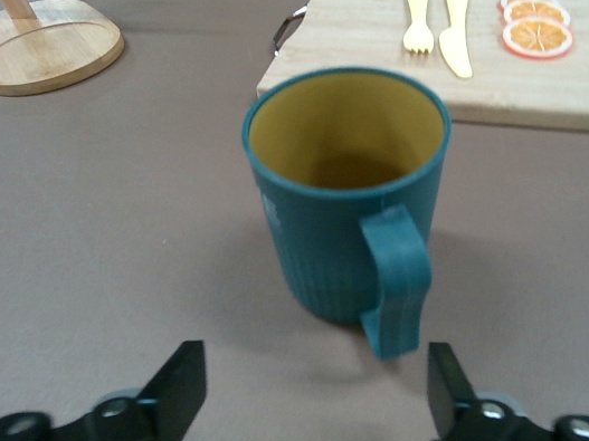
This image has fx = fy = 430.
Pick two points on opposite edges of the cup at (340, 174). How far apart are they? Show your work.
Real size ≈ 12.1 cm
Edges: (321, 317), (355, 68)
Apparent size = √((355 - 321)² + (317 - 68)²) = 251 px
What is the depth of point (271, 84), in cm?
34.6
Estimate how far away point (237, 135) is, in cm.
32.9
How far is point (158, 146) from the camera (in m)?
0.326
